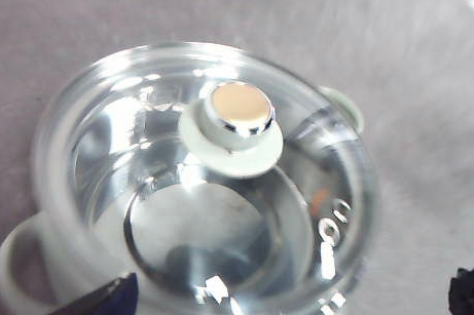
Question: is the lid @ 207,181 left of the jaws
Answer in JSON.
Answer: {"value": true}

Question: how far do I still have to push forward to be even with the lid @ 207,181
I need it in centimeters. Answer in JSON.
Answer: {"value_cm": 32.6}

